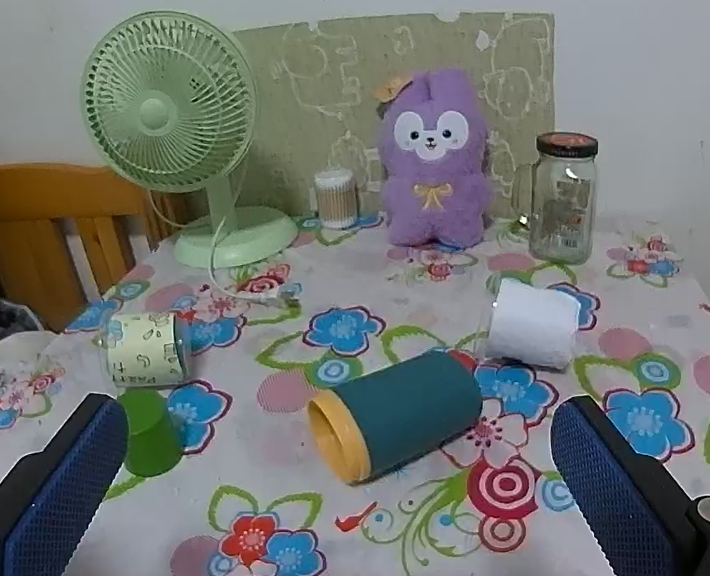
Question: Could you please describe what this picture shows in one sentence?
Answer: A gripper's two dark fingers reach over a table with a flowery cloth, on which are a light green fan, a purple plush toy, a glass jar with a dark lid, a container of cotton swabs, a teal and yellow cylinder lying on its side, and a few other small items.

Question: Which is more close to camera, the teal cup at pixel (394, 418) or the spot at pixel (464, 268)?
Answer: The teal cup at pixel (394, 418)

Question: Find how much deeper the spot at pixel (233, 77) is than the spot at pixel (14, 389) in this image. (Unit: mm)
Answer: 71 millimeters

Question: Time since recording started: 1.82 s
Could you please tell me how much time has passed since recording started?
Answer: 1.82 s

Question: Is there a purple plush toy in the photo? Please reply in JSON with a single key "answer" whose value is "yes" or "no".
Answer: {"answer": "yes"}

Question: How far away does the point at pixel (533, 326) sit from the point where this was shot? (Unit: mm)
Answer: 382 millimeters

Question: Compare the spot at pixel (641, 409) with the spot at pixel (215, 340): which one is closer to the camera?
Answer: The spot at pixel (641, 409)

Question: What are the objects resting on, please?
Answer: A table with a floral tablecloth

